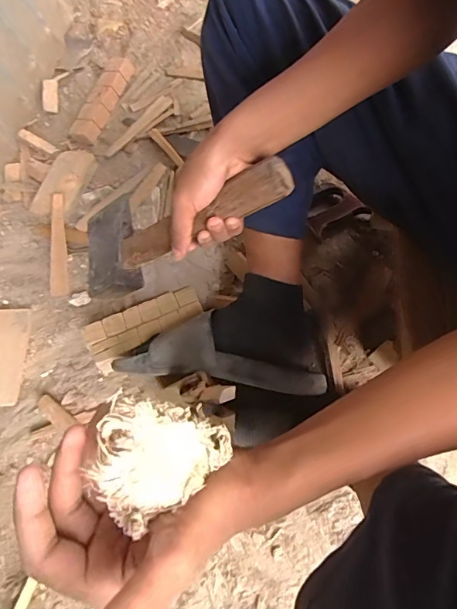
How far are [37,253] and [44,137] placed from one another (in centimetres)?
23.5

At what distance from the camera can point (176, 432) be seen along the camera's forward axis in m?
0.235

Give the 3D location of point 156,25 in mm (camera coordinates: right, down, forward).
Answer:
(-148, -591, 870)

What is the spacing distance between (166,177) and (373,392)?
1.969 ft

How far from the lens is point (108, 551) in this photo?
246mm

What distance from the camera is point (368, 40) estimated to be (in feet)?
1.055

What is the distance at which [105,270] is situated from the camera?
491 millimetres

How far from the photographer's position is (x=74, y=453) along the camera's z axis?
0.830 feet

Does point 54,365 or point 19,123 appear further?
point 19,123

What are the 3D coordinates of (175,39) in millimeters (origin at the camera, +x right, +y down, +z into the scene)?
(-107, -551, 852)

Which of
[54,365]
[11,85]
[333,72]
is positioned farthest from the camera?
[11,85]

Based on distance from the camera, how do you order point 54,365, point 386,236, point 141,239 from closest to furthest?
point 141,239 → point 386,236 → point 54,365

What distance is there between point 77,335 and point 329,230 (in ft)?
1.345

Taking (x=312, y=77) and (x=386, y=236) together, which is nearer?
(x=312, y=77)

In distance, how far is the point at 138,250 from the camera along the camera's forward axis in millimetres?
464

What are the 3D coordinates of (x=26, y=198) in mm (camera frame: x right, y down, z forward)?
(-339, -193, 789)

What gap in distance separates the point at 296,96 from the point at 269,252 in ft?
0.711

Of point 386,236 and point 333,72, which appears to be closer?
point 333,72

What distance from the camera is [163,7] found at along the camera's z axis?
34.42 inches

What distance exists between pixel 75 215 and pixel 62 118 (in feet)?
0.766

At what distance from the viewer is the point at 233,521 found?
0.238m

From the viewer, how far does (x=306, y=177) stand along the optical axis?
533 millimetres

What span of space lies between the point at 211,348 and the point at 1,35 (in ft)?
2.203
